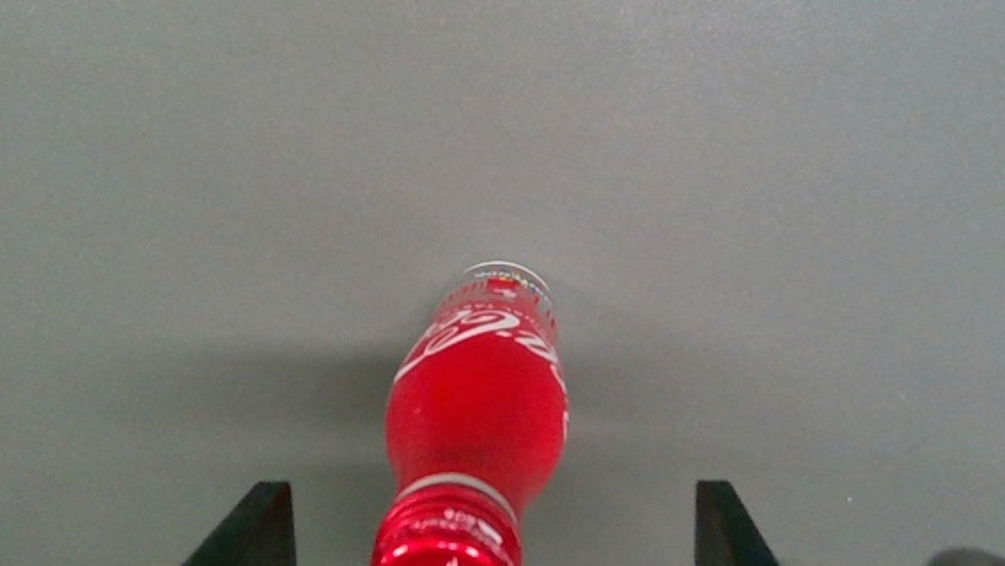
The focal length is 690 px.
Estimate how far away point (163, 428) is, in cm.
30.7
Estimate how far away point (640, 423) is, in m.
0.308
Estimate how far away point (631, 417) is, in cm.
30.7
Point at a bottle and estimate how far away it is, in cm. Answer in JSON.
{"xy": [479, 400], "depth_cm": 16.0}
